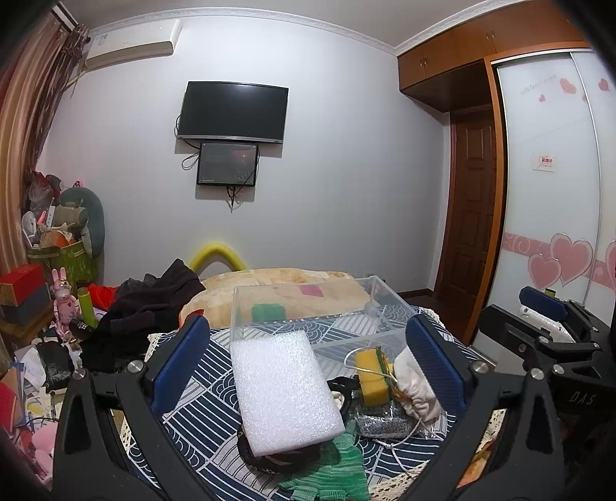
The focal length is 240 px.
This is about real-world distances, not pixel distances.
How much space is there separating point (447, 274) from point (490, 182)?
3.257 ft

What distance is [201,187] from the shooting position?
1428 mm

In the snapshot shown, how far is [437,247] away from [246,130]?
2079 mm

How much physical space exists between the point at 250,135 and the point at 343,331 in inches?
55.46

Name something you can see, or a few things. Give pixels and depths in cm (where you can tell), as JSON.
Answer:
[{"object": "bench", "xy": [200, 389], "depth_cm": 23.9}, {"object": "green knitted cloth", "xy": [330, 474]}, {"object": "small silver scrubber", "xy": [379, 418], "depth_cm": 19.7}, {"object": "white foam block", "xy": [283, 389], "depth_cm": 17.1}]

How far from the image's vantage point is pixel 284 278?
0.955m

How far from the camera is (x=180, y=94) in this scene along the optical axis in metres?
1.200

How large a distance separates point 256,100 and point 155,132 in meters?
0.734

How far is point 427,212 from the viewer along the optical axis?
2098 mm

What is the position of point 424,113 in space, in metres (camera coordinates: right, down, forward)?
(1.137, -1.327, 1.843)

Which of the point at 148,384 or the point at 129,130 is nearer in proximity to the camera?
the point at 148,384

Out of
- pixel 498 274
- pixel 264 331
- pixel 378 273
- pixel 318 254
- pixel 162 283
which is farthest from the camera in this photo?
pixel 378 273

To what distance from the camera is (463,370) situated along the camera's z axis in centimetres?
6.2

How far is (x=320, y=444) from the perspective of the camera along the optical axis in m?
0.163

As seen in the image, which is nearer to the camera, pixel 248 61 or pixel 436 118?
pixel 248 61

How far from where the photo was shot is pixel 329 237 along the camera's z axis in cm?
181.8

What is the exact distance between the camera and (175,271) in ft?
2.738

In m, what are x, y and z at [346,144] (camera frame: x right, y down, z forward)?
(0.294, -0.804, 1.681)
